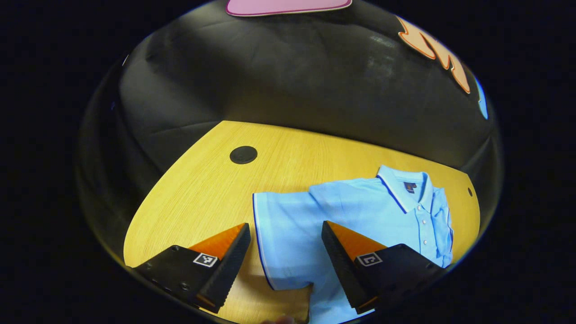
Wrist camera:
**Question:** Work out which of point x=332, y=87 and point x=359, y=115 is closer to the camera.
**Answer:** Point x=332, y=87.

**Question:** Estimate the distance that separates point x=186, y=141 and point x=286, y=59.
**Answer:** Roughly 36.3 cm.

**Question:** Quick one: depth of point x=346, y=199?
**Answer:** Roughly 18.8 cm.

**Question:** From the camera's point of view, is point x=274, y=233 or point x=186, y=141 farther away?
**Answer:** Point x=186, y=141.

